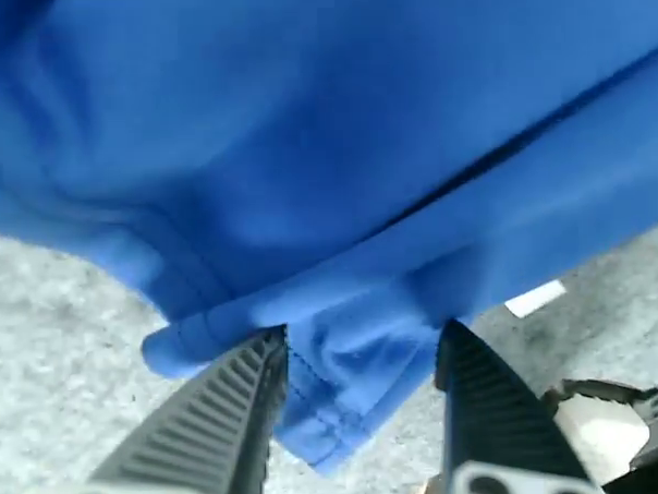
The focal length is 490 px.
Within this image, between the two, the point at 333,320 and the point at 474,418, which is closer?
the point at 474,418

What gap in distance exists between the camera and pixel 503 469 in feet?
0.254

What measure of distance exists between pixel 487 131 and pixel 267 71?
0.052 metres

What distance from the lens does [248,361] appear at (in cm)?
10.7

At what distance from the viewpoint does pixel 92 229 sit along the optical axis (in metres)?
0.099

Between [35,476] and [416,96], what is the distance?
154 mm

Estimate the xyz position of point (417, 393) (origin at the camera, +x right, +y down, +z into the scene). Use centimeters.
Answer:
(3.1, 5.0, 17.2)

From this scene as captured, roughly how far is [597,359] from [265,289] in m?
0.159

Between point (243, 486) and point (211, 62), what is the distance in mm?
74

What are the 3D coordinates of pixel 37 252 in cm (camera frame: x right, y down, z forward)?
(-5.8, 0.1, 9.8)

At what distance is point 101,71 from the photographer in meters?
0.085

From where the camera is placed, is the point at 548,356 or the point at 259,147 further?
the point at 548,356

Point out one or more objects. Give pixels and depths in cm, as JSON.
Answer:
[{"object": "blue shirt", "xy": [314, 153], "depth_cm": 10.9}]

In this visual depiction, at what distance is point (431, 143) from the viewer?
0.370ft

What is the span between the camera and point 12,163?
0.285 feet

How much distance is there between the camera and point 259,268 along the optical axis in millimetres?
121

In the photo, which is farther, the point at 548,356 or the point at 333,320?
the point at 548,356

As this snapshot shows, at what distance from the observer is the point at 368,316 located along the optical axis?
135 mm
